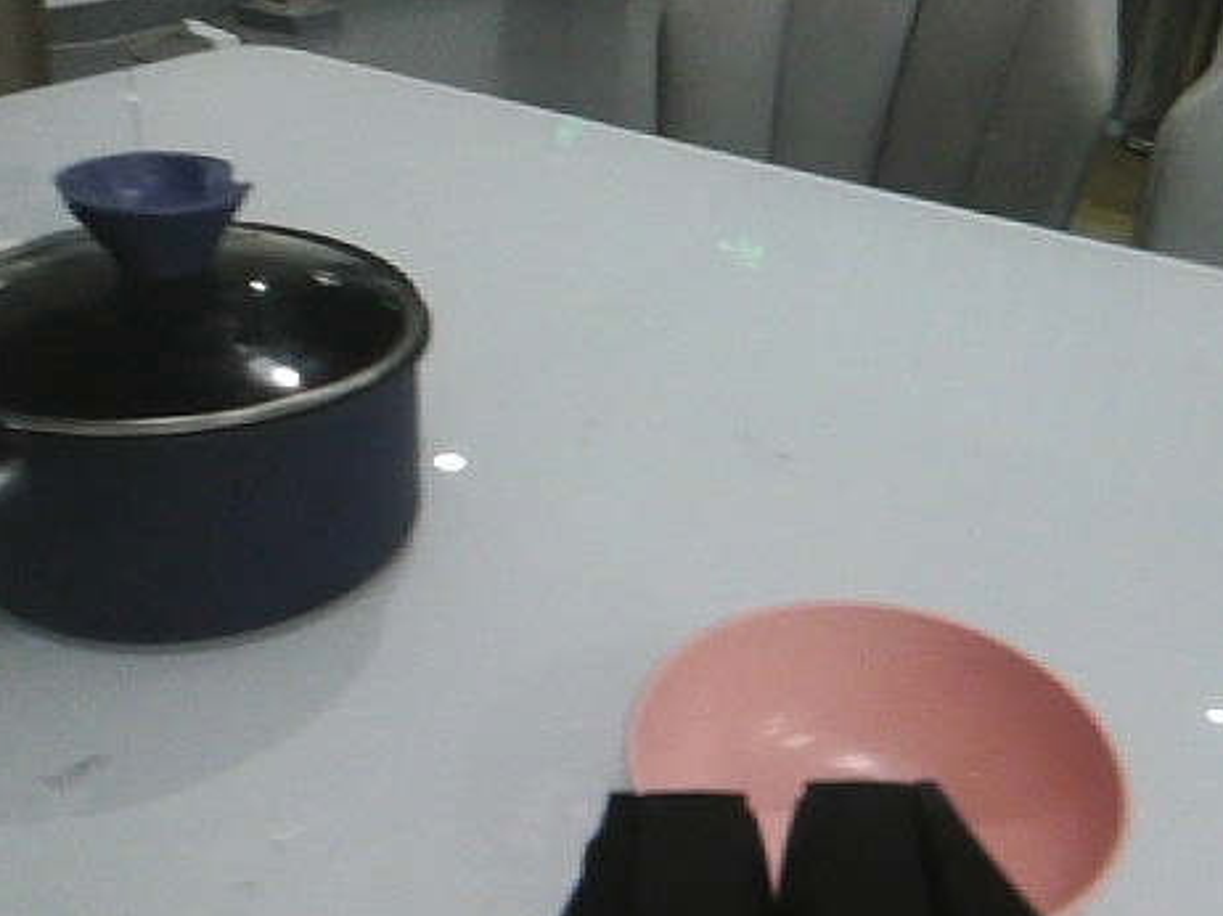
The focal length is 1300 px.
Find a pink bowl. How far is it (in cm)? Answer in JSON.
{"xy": [925, 726], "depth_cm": 40.9}
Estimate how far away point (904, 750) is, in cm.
41.1
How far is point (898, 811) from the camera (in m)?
0.106
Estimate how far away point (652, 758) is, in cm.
35.5
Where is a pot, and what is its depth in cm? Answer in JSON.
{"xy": [199, 496], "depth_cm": 41.0}
